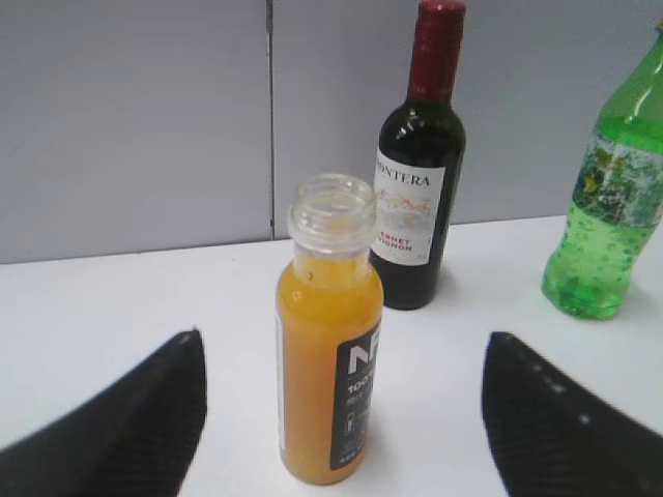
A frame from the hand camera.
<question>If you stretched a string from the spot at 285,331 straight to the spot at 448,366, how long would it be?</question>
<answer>Roughly 17.2 cm</answer>
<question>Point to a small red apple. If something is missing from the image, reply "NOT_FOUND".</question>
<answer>NOT_FOUND</answer>
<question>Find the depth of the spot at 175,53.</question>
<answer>Roughly 36.4 cm</answer>
